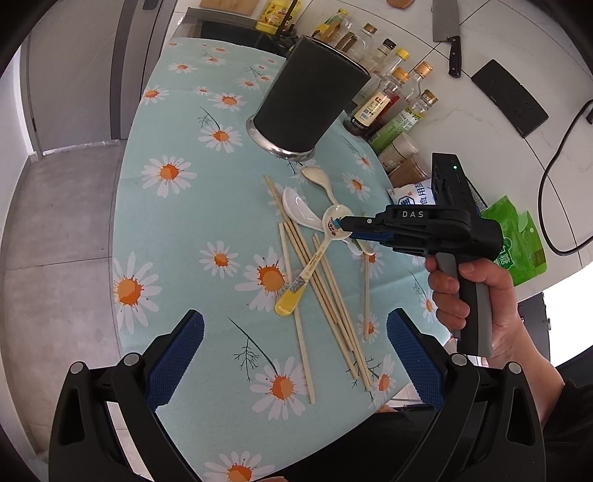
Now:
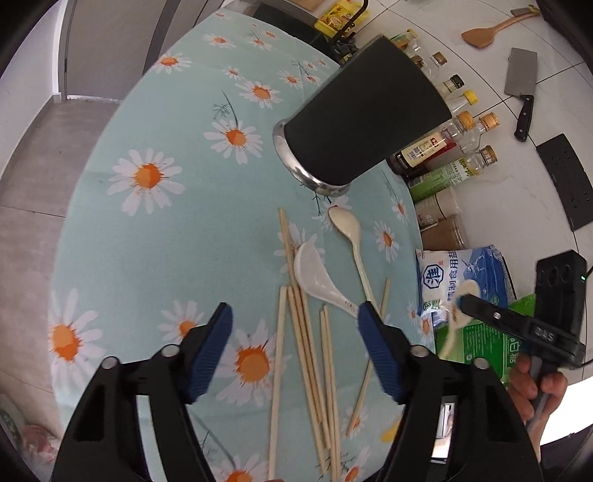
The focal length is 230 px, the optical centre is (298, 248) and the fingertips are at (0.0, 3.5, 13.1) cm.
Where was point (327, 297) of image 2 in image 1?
[314, 226]
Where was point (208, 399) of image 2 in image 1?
[243, 309]
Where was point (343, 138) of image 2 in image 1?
[295, 117]
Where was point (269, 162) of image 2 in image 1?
[249, 147]
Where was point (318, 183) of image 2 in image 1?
[289, 154]
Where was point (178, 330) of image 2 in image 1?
[214, 261]
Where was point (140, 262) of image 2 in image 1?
[178, 224]
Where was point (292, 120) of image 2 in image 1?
[257, 114]
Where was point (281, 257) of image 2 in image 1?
[274, 206]
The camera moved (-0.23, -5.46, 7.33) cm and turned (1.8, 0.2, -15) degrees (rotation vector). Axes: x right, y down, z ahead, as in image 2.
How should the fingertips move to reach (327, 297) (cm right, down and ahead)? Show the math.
In image 1: (314, 226)
Lens distortion: small
With the camera's turn undone = (314, 226) rotated by (-1.8, -0.2, 15) degrees = (317, 238)
Disparity in y = 238 − 297 = -59 px
Pixels from centre = 238 − 248 = -10 px
Depth = (focal length × move down − pixels from centre × move ahead) / disparity = (230 × (-5.46) − (-10) × 7.33) / (-59) = (-1255.8 − (-73.3)) / (-59) = -1182.5 / (-59) = 20.0 cm
Right of the camera = (x − centre x) × depth / focal length = (327 − 298) × 20.0 / 230 = 2.5 cm
Down from the camera = (y − centre y) × depth / focal length = (297 − 248) × 20.0 / 230 = 4.3 cm
From the fingertips = (right, down, depth) − fingertips = (2.5, 4.3, 20.0) − (0.0, 3.5, 13.1) = (2.5, 0.8, 6.9) cm
Between the fingers? no
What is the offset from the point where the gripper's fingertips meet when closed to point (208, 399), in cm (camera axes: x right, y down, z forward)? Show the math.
In image 1: (243, 309)
Lens distortion: too large to triangulate
Estimated depth ≈ 12.0 cm
Right of the camera ≈ -6.0 cm
Down from the camera ≈ 10.1 cm
From the fingertips = (right, down, depth) − fingertips = (-6.0, 10.1, 12.0) − (0.0, 3.5, 13.1) = (-6.0, 6.6, -1.1) cm
Between the fingers? no
